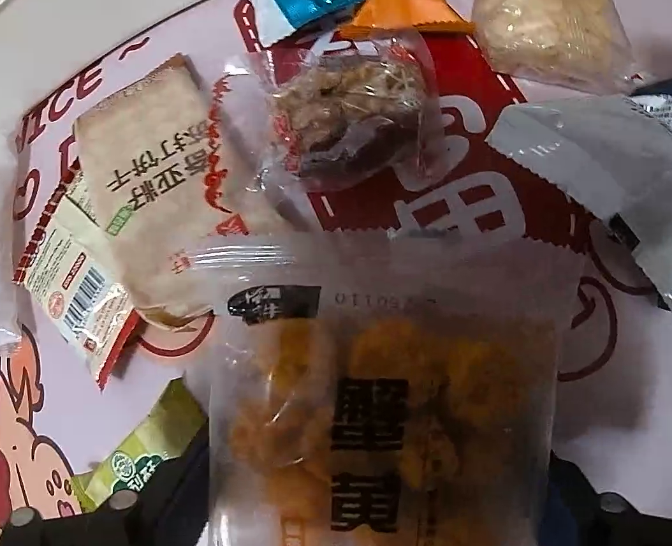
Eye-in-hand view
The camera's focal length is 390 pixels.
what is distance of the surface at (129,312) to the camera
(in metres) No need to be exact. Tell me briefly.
I'd say 0.13 m.
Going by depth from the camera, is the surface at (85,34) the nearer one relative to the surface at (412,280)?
no
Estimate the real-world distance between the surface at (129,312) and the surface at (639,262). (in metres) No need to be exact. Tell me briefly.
approx 0.16 m
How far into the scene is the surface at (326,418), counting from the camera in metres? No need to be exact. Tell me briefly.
Its depth is about 0.08 m.
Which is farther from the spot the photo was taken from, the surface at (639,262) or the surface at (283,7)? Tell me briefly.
the surface at (283,7)
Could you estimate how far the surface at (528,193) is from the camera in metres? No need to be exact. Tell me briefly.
Depth: 0.13 m.
